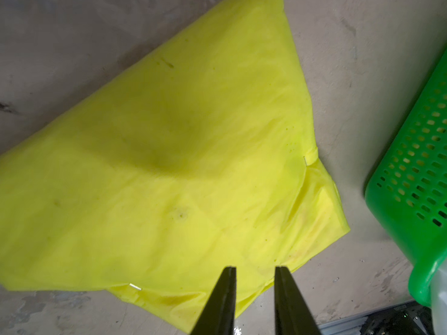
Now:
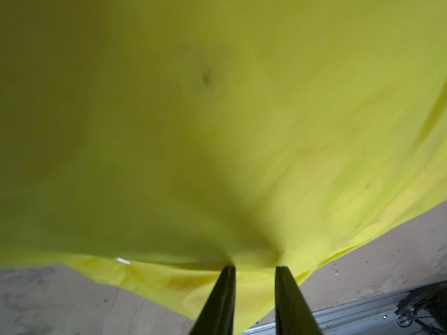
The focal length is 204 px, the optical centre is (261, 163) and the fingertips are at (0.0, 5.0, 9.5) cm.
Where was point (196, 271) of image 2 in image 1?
[179, 293]
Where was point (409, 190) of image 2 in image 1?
[304, 237]
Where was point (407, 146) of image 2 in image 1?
[283, 219]
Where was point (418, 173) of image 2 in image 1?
[302, 229]
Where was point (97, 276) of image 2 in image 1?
[124, 296]
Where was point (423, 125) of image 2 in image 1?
[291, 208]
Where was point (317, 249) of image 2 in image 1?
[252, 275]
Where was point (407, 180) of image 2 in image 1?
[296, 233]
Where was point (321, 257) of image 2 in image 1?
[259, 281]
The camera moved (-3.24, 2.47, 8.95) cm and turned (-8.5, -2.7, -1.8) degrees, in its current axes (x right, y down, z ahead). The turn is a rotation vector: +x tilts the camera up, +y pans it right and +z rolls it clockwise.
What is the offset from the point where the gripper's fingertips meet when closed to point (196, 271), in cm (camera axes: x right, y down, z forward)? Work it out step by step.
Same point in image 1: (179, 293)
Lens distortion: small, but non-square pixels can throw off triangulation
Estimated depth ≈ 10.7 cm
Right of the camera ≈ -3.4 cm
Down from the camera ≈ 5.3 cm
From the fingertips = (right, down, depth) - fingertips = (-3.4, 5.3, 10.7) - (0.0, 5.0, 9.5) = (-3.4, 0.3, 1.2) cm
Between the fingers? maybe
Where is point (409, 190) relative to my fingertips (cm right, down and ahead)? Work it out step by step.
Same point in image 1: (304, 237)
Lens distortion: small
Corrected for the turn = (304, 237) rotated by (8.5, 2.7, 1.8) degrees = (310, 206)
Shift in x = 310 - 409 = -99 px
Pixels from centre = 310 - 261 = 49 px
Depth = (focal length · move right - pixels from centre · move ahead) / shift = (204 · (-3.24) - 49 · 8.95) / (-99) = (-660.96 - 438.55) / (-99) = -1099.51 / (-99) = 11.1 cm
Right of the camera = (x - centre x) · depth / focal length = (409 - 261) · 11.1 / 204 = 8.1 cm
Down from the camera = (y - centre y) · depth / focal length = (190 - 163) · 11.1 / 204 = 1.5 cm
From the fingertips = (right, down, depth) - fingertips = (8.1, 1.5, 11.1) - (0.0, 5.0, 9.5) = (8.1, -3.5, 1.6) cm
Between the fingers? no
